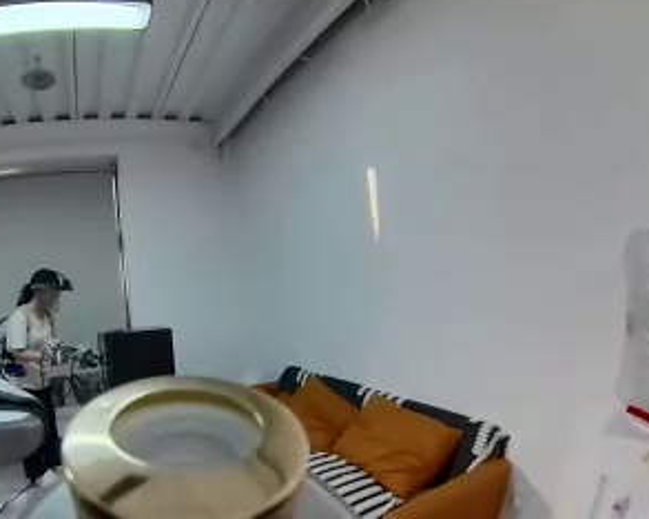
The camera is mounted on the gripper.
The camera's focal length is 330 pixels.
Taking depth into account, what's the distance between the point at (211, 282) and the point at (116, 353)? 5.1 feet
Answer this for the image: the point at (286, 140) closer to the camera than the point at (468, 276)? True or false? false
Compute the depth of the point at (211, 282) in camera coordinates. 10.1 feet
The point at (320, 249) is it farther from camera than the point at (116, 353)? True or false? true
